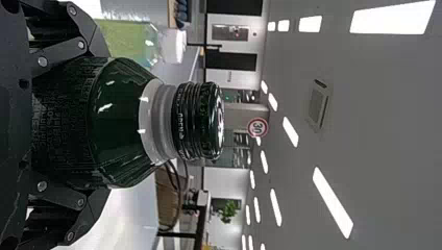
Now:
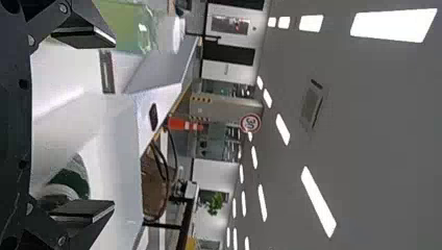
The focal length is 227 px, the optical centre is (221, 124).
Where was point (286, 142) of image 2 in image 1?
[294, 144]
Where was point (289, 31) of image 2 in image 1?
[289, 34]
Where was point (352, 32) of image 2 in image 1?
[352, 29]
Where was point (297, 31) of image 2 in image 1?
[297, 33]
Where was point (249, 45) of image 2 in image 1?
[251, 50]
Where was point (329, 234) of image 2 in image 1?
[347, 235]
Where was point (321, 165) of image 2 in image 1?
[332, 164]
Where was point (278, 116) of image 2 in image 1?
[285, 118]
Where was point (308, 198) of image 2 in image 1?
[321, 199]
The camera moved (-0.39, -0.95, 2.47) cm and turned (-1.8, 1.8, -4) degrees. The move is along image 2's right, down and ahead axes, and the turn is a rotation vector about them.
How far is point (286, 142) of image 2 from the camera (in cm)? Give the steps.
Match in image 1: (294, 144)
Lens distortion: small
With the camera's turn undone = (294, 144) rotated by (1.8, -1.8, 4) degrees = (285, 141)
Disparity in x = 285 − 286 = -1 px, too small to triangulate
Depth ≈ 525.7 cm
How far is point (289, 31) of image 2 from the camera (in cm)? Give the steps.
Match in image 1: (289, 34)
Lens distortion: small
With the camera's turn undone = (289, 34) rotated by (1.8, -1.8, 4) degrees = (288, 31)
Disparity in x = 288 − 289 = -1 px, too small to triangulate
Depth ≈ 631.2 cm
